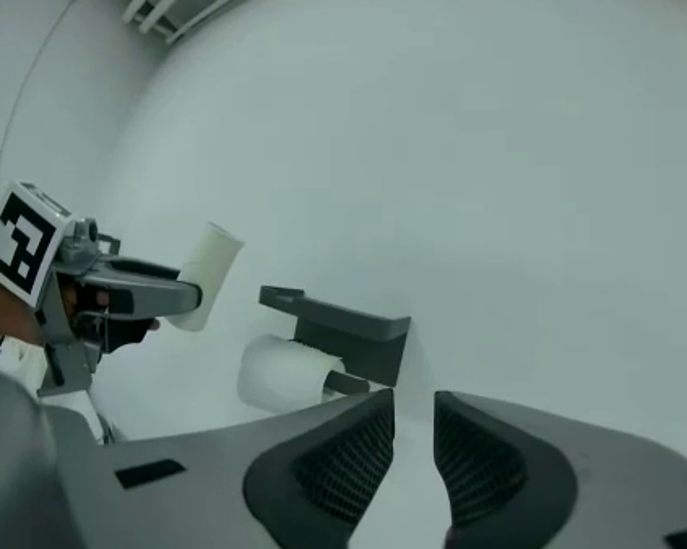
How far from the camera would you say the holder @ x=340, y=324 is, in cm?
25.1

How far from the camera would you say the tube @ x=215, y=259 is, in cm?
22.1

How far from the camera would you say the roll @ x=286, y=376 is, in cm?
27.4

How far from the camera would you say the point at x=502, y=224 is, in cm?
26.3

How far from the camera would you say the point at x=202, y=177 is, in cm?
60.6

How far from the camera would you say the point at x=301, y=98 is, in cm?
48.4

